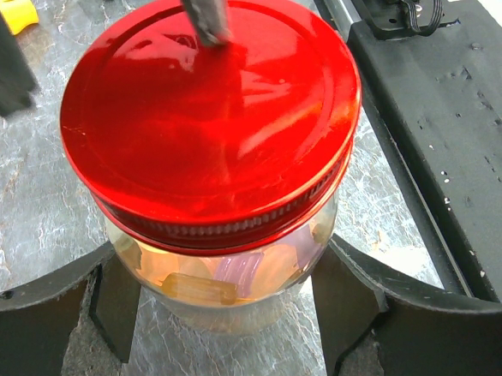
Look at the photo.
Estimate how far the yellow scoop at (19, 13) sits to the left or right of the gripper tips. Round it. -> 18 cm to the left.
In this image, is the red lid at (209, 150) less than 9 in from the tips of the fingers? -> Yes.
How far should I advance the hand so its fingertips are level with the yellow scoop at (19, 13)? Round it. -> About 21 cm.
